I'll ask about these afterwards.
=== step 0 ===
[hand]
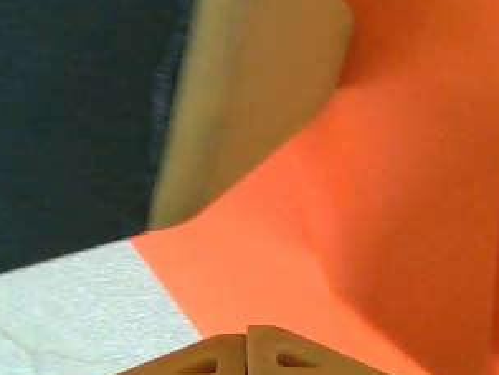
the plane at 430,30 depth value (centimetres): 8.9
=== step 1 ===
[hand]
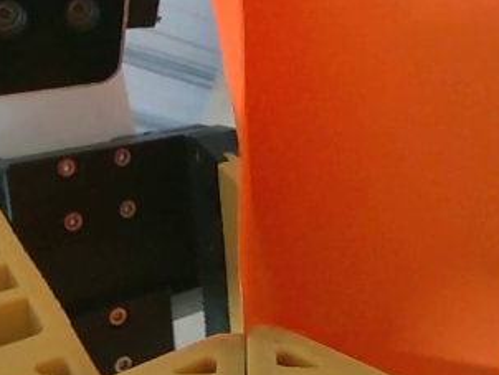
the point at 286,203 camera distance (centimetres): 11.1
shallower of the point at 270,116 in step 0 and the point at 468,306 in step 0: point at 270,116 in step 0
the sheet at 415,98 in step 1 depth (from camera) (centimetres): 10.6
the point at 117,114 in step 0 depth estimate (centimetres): 6.3
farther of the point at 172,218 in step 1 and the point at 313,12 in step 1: point at 172,218 in step 1
